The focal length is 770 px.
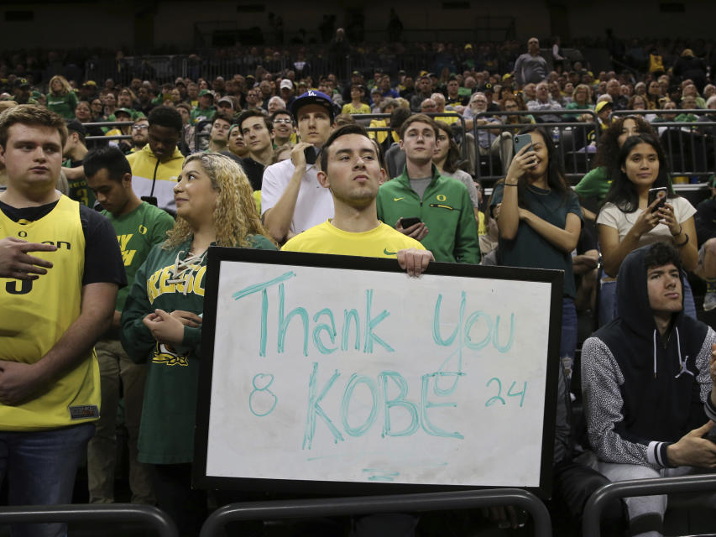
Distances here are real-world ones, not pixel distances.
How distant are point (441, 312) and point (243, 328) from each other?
0.71 m

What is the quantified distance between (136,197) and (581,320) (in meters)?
3.40

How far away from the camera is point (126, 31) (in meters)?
32.1

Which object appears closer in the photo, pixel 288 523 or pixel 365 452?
pixel 365 452

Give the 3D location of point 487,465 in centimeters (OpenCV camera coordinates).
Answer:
(46, 71, 277)

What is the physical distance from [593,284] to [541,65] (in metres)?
11.6

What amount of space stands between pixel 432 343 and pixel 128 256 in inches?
91.3

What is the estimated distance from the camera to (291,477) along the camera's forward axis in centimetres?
266

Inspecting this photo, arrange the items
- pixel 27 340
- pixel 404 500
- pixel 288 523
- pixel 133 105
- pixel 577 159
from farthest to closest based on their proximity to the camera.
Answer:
pixel 133 105, pixel 577 159, pixel 288 523, pixel 27 340, pixel 404 500

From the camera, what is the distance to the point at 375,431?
8.95 ft

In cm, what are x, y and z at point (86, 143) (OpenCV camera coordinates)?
(-350, -161, 991)

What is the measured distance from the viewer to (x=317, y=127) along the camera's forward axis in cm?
519

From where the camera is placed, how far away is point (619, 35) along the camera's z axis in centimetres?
3091

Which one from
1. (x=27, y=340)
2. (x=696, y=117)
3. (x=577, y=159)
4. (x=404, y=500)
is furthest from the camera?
(x=696, y=117)

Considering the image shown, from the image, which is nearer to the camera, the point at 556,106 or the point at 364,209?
the point at 364,209

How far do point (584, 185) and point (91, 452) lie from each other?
166 inches

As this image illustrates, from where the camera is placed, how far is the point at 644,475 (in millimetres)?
3467

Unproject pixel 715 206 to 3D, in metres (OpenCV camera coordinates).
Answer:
(3.45, -0.60, 7.45)

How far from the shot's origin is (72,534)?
4169mm

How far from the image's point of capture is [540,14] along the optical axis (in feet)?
102

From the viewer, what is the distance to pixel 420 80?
50.0 feet

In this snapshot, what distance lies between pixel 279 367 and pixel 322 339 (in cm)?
18
